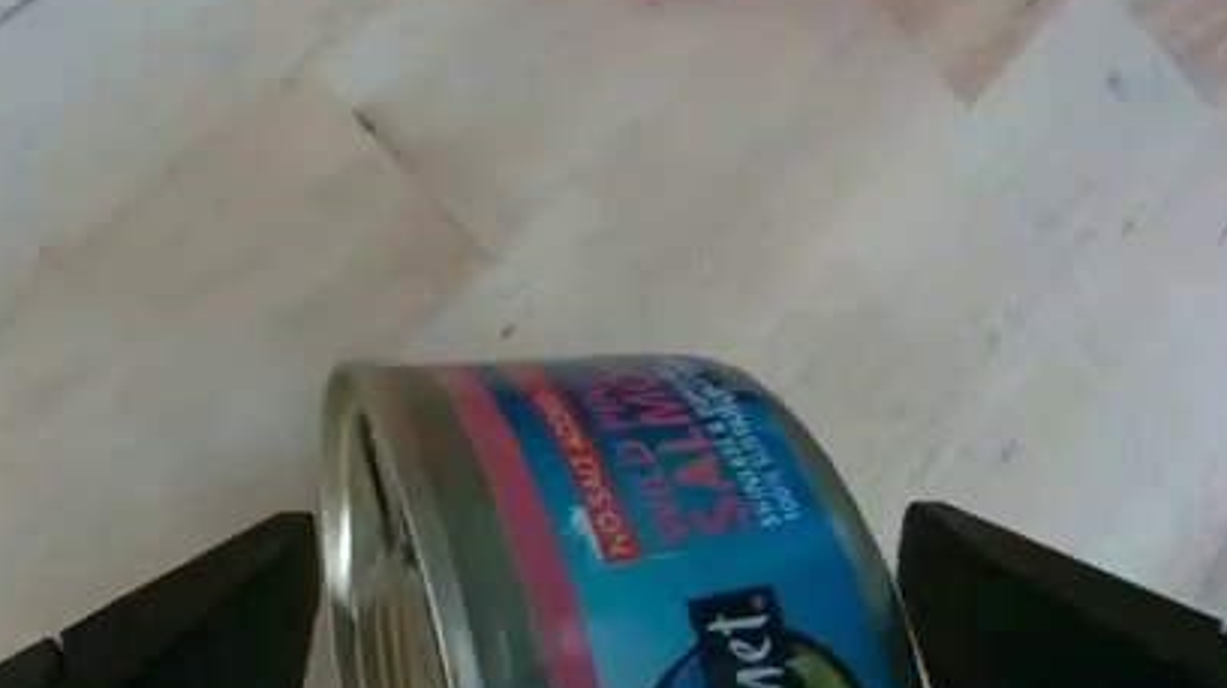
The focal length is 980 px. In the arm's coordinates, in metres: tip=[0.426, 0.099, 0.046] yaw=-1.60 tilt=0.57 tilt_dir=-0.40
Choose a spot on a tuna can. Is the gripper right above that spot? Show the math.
Tuna can: at (633, 659)
Going straight down, the gripper lands at: (634, 558)
Gap right in the picture ≈ -0.010 m
Gap up in the picture ≈ -0.007 m
Picture right, in the arm's axes = (cos(yaw), sin(yaw)) = (cos(-1.60), sin(-1.60)) = (-0.029, -1.000)
Picture up, in the arm's axes = (-sin(yaw), cos(yaw)) = (1.000, -0.029)
Move = gap right × picture right + gap up × picture up = -0.010 × (-0.029, -1.000) + (-0.007) × (1.000, -0.029) = (-0.007, 0.010) m
New position = tip + move = (0.426, 0.099) + (-0.007, 0.010) = (0.419, 0.109) m
Distance to move = √((-0.007)² + 0.010²) = 0.012 m
Lined up (within 0.02 m)? 0.012 < 0.02, so yes
